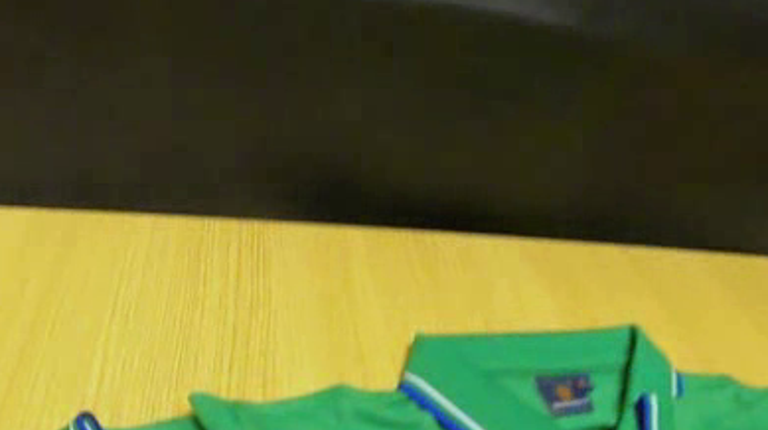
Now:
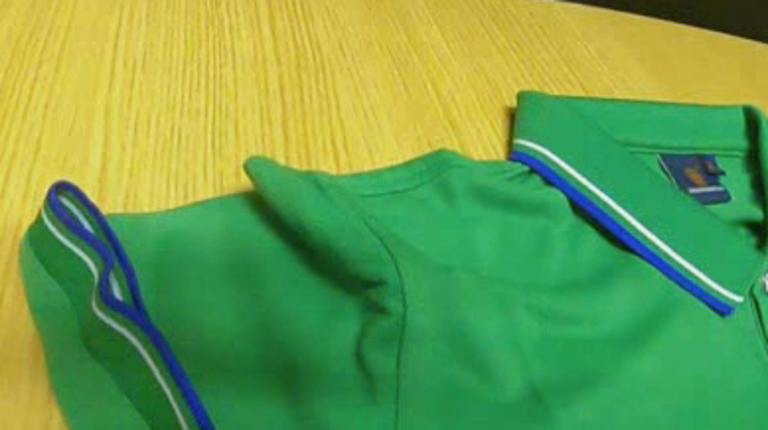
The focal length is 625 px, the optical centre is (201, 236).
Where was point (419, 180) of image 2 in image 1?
[319, 406]
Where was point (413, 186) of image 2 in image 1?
[314, 410]
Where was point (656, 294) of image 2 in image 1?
out of view
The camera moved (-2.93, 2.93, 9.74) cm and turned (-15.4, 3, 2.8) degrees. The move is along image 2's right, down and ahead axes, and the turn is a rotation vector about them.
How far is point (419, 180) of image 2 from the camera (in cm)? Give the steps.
In image 1: (319, 406)
Lens distortion: too large to triangulate
Estimated depth ~ 19.1 cm
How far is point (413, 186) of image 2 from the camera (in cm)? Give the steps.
In image 1: (314, 410)
Lens distortion: too large to triangulate
Estimated depth ~ 19.0 cm
